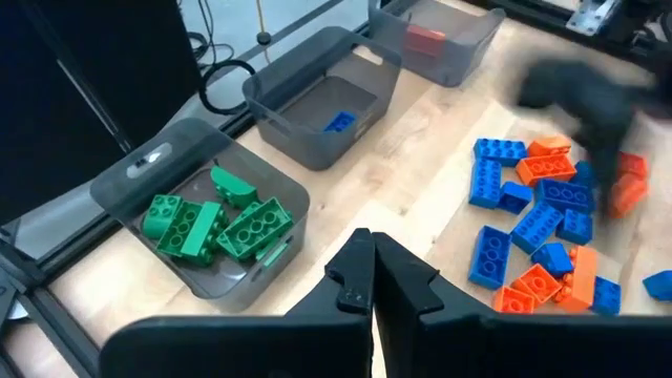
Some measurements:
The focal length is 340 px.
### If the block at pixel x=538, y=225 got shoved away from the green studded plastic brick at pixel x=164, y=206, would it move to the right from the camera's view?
yes

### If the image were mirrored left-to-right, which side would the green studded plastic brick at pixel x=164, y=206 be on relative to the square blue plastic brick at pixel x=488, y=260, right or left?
right

